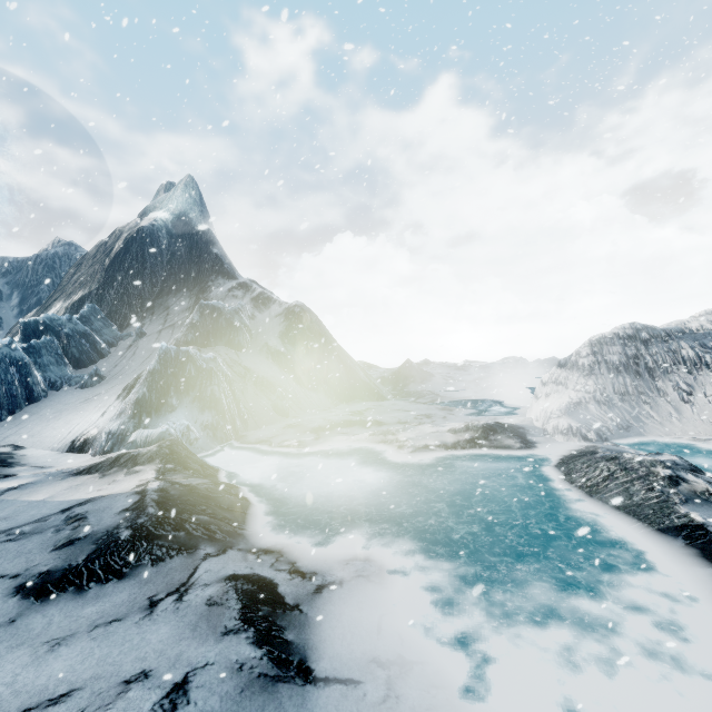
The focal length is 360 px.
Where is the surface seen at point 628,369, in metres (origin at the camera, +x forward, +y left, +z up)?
(18.08, -13.81, -0.71)

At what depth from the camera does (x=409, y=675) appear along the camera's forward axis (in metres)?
4.60

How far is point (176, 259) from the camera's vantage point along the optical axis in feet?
148

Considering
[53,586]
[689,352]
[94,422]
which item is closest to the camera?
[53,586]

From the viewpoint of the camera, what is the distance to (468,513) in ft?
31.5

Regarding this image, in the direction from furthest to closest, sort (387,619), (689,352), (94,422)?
(94,422) > (689,352) > (387,619)

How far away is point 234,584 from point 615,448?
14.0 meters

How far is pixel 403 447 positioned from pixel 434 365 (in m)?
62.4

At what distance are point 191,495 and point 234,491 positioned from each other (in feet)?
5.91

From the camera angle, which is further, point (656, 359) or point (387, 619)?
point (656, 359)

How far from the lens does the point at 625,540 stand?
24.9 ft

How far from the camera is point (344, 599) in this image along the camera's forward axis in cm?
609

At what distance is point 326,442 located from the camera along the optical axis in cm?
1839

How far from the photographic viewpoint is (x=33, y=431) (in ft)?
69.2

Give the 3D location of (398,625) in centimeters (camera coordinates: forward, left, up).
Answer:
(554, -67, -419)

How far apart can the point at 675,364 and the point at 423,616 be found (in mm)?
19591

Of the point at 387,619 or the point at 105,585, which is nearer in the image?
the point at 387,619

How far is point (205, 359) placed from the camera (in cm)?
2505

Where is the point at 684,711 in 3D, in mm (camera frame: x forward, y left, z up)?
(4062, -3751, -4056)

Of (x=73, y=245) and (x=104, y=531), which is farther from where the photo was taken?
(x=73, y=245)

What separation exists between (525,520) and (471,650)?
4.75 meters

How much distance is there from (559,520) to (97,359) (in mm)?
36672

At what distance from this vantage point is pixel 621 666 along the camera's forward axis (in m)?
4.71
